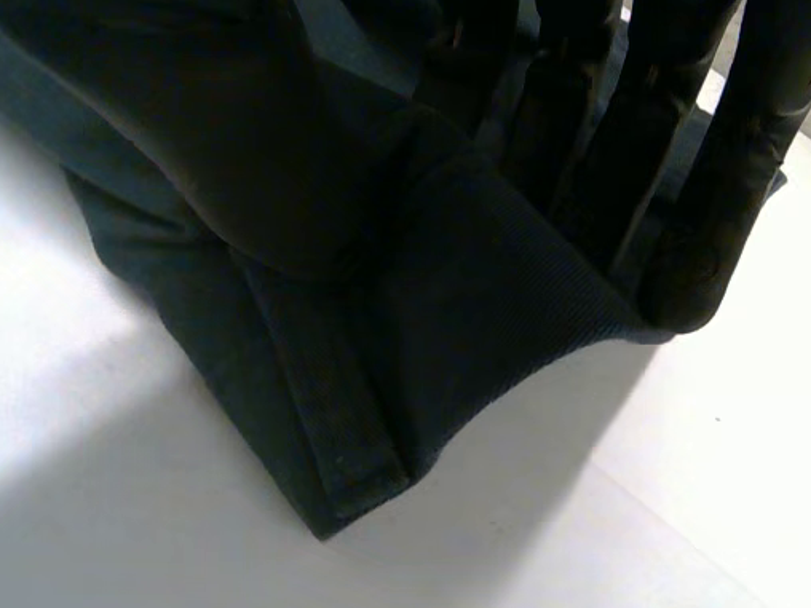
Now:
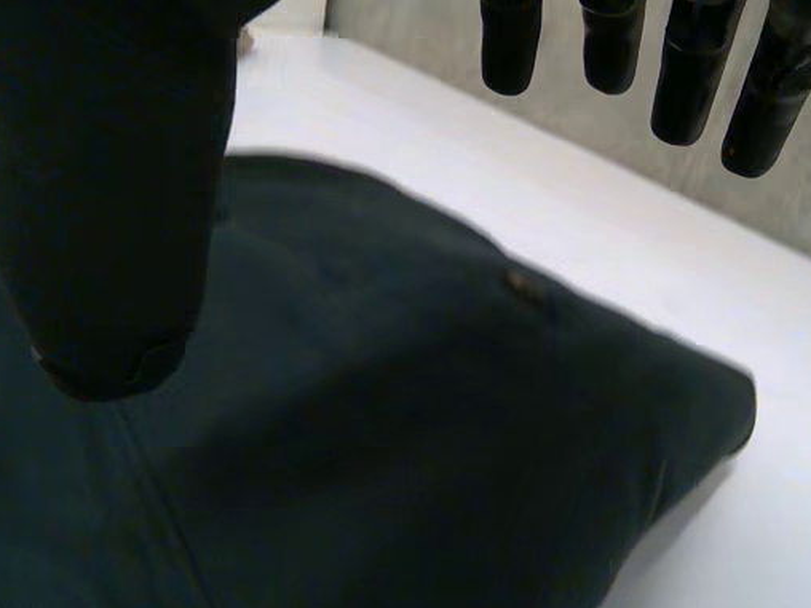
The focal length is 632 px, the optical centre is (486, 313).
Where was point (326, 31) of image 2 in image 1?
out of view
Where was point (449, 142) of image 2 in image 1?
out of view
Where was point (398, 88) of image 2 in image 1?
out of view
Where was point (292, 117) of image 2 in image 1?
out of view
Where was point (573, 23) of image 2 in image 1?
out of view
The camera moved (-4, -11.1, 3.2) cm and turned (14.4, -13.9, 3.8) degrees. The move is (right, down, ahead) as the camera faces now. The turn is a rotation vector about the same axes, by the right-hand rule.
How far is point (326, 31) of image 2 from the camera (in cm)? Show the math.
Same point in image 1: out of view, so can't triangulate
Depth: about 90.7 cm
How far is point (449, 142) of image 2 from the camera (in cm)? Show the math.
Same point in image 1: out of view, so can't triangulate
Depth: about 62.9 cm
